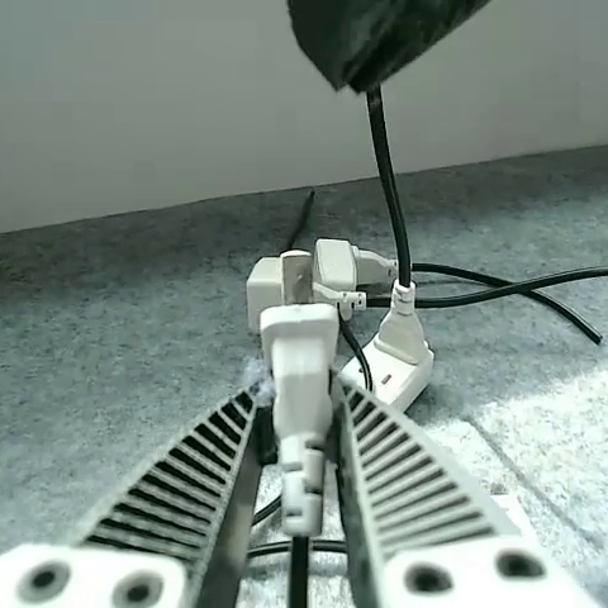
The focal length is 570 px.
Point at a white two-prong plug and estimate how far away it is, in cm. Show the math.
Location: (300, 361)
Opposite edges: (298, 252), (298, 535)
Size in the image = 535 - 252 = 283 px
Actual size ≈ 6.1 cm
Depth = focal length · actual size / size in the image = 570 · 6.1 / 283 = 12.3 cm
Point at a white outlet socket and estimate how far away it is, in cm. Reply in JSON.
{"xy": [393, 361], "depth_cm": 26.1}
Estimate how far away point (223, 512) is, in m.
0.090
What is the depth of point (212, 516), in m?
0.089
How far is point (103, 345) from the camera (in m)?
0.295
